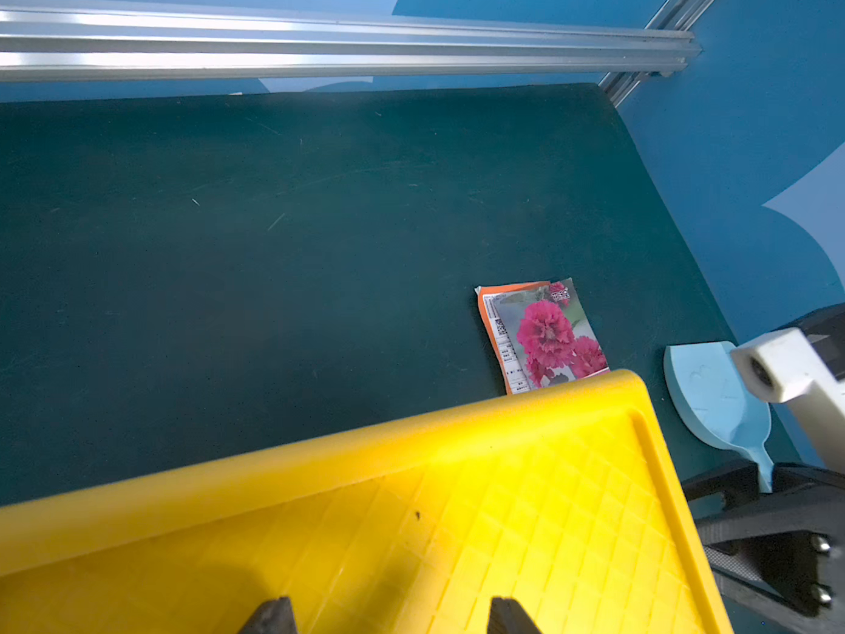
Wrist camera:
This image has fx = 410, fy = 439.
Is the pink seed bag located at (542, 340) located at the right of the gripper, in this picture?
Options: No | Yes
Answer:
Yes
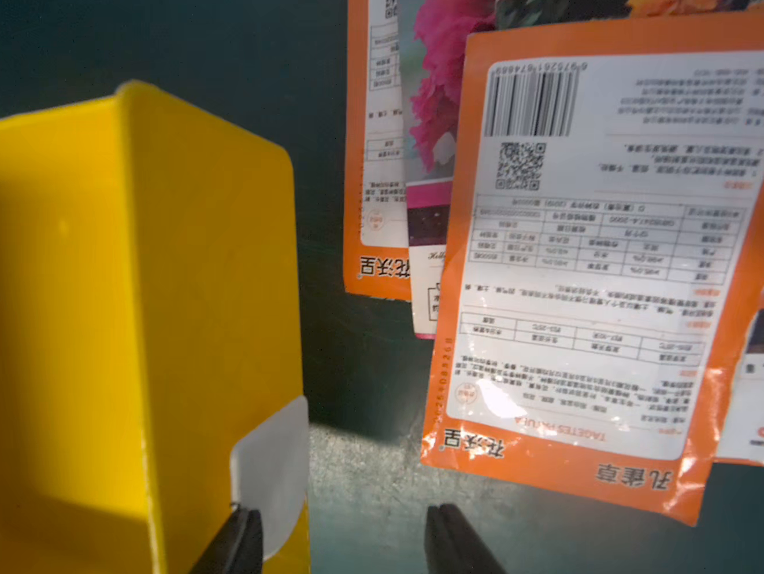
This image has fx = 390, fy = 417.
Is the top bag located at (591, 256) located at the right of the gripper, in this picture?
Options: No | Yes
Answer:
Yes
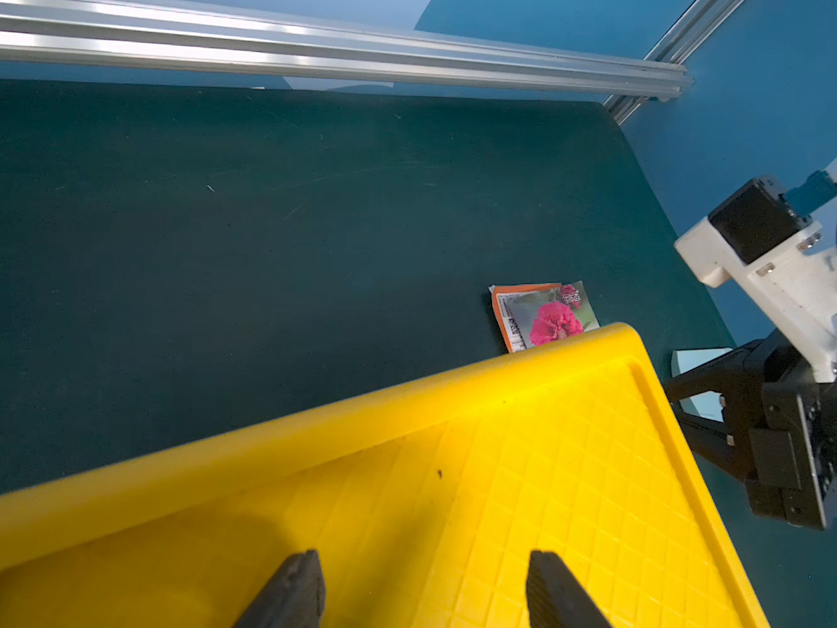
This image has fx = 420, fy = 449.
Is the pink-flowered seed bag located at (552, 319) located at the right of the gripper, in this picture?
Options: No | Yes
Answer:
Yes
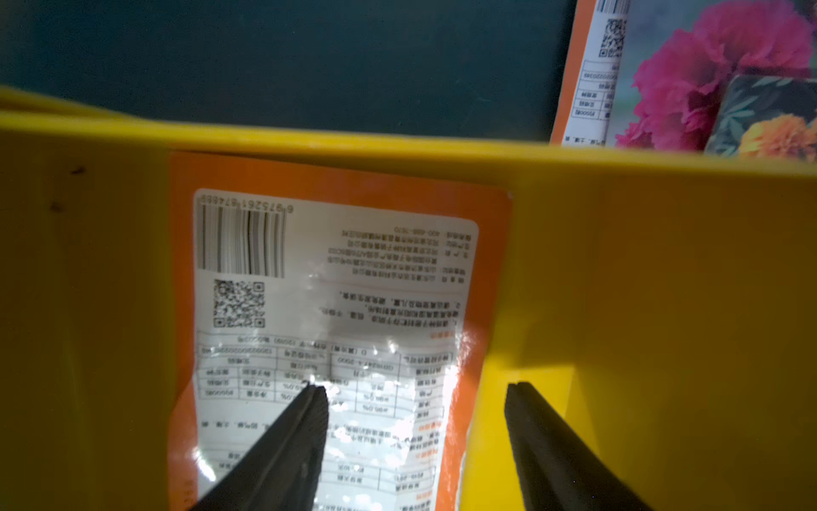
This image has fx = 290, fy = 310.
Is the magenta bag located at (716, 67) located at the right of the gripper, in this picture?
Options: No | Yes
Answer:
Yes
